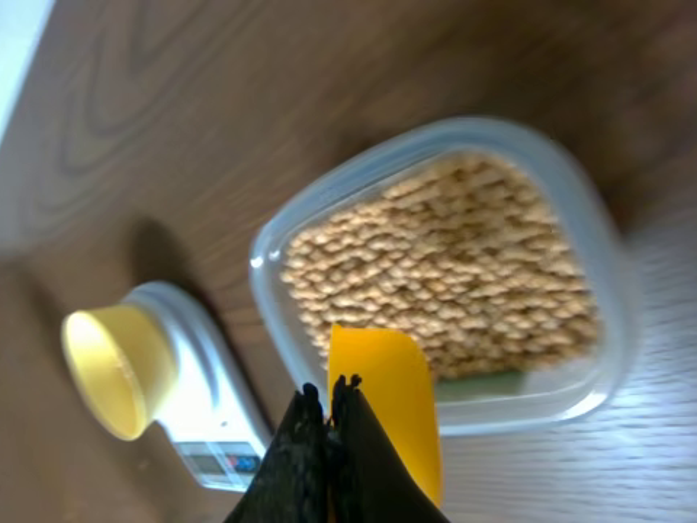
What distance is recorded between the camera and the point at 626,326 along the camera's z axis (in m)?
0.152

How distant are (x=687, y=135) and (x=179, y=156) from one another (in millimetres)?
319

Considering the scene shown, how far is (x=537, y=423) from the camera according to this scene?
17.6cm

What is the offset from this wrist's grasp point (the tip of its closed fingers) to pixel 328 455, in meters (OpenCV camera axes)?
(0.004, -0.006, -0.026)

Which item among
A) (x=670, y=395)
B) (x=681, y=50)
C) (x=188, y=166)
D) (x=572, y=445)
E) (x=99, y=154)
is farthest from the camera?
(x=99, y=154)

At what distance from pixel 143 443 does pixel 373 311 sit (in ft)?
1.717

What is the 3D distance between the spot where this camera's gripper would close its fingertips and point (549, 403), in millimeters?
116

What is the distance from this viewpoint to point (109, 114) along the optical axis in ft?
1.322

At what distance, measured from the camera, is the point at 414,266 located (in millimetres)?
219

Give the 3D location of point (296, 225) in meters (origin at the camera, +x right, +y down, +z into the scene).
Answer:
(-0.025, -0.017, 0.229)

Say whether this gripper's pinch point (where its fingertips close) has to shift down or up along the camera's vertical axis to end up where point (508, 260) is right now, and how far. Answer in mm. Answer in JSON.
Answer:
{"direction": "up", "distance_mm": 35}

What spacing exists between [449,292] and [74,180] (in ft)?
1.452

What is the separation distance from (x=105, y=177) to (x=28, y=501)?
883 mm

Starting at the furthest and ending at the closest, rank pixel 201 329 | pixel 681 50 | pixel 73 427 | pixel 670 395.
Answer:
pixel 73 427 → pixel 201 329 → pixel 670 395 → pixel 681 50

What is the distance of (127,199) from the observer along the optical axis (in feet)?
1.415

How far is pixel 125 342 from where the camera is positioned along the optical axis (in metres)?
0.361

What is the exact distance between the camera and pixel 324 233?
0.231 metres

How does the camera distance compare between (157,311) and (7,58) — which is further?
(7,58)

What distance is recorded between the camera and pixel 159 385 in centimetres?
37.5

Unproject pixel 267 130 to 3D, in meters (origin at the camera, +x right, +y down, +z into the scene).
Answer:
(-0.053, -0.085, 0.303)

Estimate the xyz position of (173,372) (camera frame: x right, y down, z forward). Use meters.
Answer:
(-0.149, 0.094, 0.390)

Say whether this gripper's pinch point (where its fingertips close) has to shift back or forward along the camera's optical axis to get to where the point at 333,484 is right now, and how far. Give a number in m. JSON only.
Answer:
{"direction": "back", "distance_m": 0.031}

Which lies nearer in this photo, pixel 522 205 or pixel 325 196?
pixel 522 205

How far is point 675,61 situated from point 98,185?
46.4 centimetres

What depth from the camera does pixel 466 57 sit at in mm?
220

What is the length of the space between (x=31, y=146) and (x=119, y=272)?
0.193 m

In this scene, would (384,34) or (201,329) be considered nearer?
(384,34)
